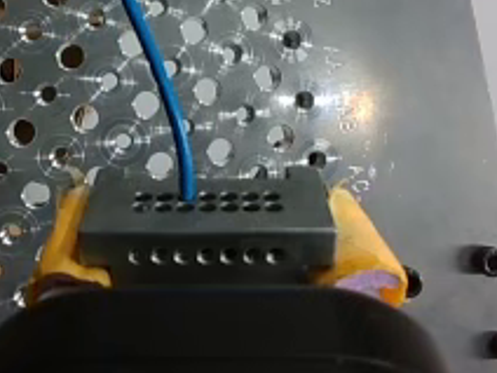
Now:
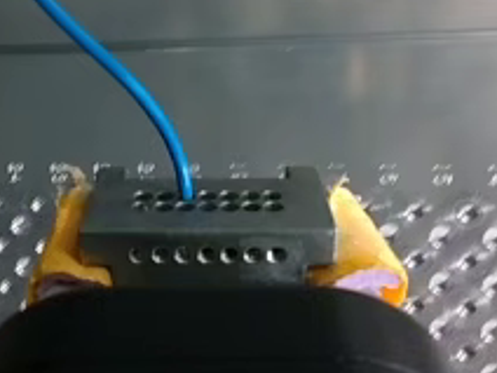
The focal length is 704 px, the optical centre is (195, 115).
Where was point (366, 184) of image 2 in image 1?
out of view
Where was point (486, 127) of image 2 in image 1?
out of view
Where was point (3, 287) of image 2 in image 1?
out of view
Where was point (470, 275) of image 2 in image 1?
out of view
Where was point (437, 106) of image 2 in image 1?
out of view
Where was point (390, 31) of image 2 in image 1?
out of view
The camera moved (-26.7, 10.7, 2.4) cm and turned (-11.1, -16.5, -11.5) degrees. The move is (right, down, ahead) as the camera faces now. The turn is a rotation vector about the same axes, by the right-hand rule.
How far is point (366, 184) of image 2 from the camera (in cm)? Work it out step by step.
In image 1: out of view, so can't triangulate
Depth: about 28.2 cm
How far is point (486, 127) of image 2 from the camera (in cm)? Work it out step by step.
In image 1: out of view, so can't triangulate
Depth: about 26.8 cm
